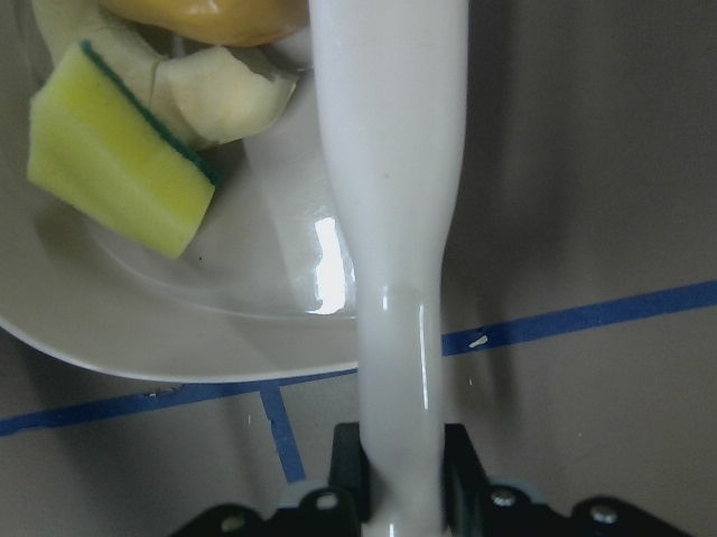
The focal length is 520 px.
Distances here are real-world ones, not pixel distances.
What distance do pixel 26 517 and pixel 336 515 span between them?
0.913ft

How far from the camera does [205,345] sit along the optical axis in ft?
0.749

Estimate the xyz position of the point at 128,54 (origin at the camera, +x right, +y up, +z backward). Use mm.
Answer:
(-86, 81, -193)

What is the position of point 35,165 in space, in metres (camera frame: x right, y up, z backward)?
(-0.118, 0.038, -0.189)

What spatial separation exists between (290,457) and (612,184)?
19.3 centimetres

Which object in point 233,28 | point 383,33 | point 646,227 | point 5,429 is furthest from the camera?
point 5,429

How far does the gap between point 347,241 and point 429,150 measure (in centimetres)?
3.3

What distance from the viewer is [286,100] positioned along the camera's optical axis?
20.3 centimetres

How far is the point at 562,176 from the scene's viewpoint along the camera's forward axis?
209 mm

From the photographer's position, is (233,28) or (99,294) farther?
(99,294)

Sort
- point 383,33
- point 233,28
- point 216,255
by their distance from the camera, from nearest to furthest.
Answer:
point 383,33, point 233,28, point 216,255

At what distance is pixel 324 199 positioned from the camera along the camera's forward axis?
0.222 m

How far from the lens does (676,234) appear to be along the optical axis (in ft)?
0.681

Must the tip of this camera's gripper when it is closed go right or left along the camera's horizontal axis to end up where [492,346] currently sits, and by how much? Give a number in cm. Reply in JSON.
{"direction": "right", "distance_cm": 4.6}

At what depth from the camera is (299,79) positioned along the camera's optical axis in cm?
20.9

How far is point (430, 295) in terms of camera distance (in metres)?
0.141

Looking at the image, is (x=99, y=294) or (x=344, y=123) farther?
(x=99, y=294)

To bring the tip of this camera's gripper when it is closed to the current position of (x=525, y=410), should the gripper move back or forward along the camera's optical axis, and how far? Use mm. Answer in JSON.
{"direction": "forward", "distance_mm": 74}

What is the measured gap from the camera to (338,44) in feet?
0.416

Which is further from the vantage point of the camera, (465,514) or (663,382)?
(663,382)

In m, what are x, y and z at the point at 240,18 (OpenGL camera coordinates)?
(-0.040, 0.084, -0.173)

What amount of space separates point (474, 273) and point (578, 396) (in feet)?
0.237

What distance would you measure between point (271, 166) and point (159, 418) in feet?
0.472

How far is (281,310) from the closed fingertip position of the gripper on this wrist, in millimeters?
98

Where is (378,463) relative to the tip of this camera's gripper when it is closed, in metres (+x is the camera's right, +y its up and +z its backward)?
(-0.007, 0.006, 0.021)

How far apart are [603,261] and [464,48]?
0.121 metres

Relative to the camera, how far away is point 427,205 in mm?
135
